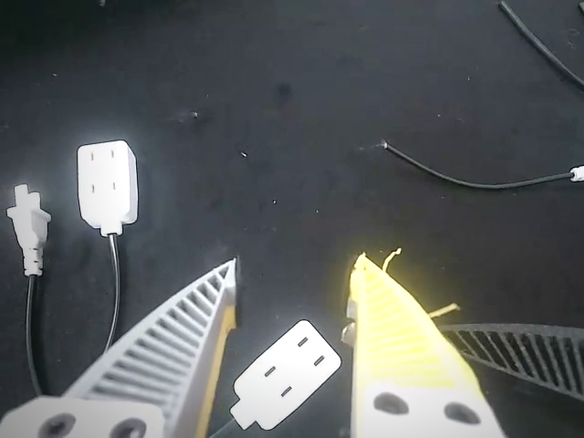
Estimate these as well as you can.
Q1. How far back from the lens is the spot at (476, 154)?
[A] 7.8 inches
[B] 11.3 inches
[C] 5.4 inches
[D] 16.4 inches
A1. B

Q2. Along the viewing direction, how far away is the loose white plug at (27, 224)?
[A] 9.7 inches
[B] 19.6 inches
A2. A

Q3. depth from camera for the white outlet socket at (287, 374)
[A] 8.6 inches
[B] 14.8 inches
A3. A

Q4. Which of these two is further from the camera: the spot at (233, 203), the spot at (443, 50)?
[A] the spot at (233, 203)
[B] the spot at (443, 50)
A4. B

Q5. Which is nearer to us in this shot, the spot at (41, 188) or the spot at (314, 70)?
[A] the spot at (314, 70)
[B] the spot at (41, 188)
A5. B

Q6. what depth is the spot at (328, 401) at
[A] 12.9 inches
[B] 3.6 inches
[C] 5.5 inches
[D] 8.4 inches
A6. D

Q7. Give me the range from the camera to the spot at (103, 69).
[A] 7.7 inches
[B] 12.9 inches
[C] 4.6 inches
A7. B

